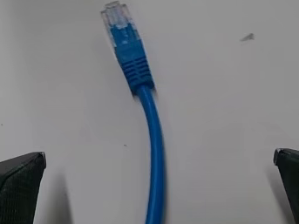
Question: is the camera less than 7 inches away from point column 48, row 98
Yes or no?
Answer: yes

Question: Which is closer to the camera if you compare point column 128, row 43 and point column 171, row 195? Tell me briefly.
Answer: Point column 171, row 195, it seems.

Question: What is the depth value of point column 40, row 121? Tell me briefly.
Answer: Roughly 5.2 inches from the viewpoint.

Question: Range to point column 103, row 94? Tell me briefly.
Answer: I'd estimate 5.4 inches.

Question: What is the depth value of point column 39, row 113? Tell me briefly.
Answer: 5.3 inches or so.

